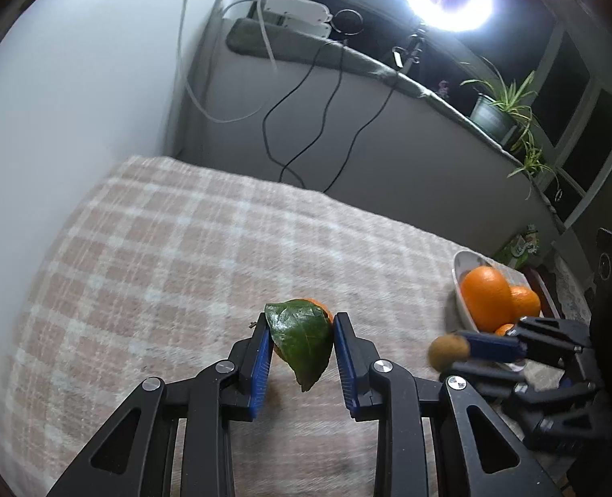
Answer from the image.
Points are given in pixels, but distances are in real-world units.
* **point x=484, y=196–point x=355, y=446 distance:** 79 centimeters.
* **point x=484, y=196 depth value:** 63 centimeters.
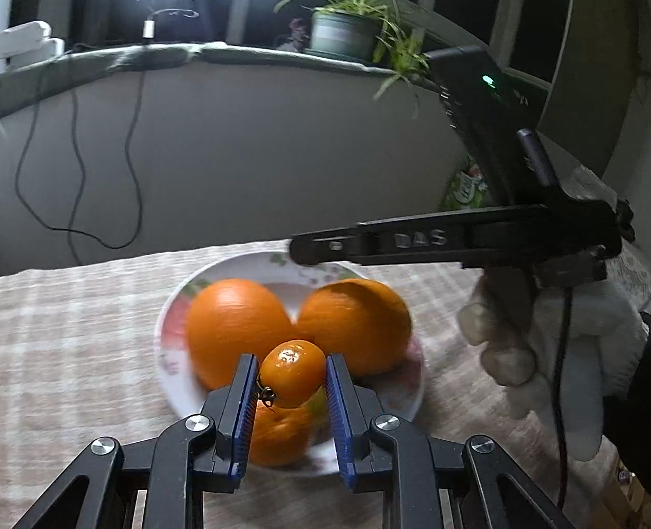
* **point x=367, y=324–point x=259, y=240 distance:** 54 centimeters.
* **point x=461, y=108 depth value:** 12 centimeters.
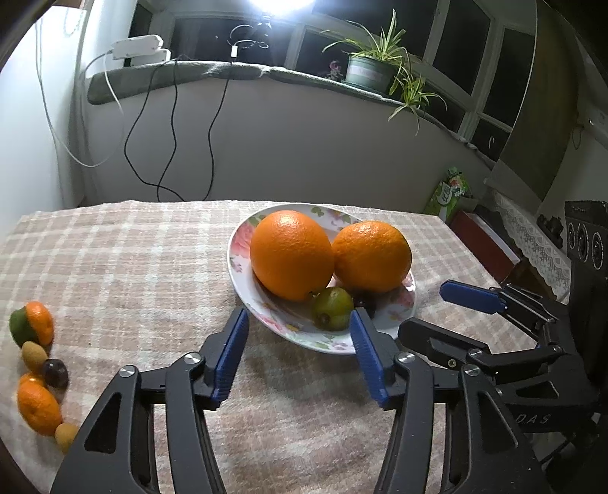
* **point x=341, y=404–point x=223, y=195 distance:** 57 centimeters.
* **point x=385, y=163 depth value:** 66 centimeters.
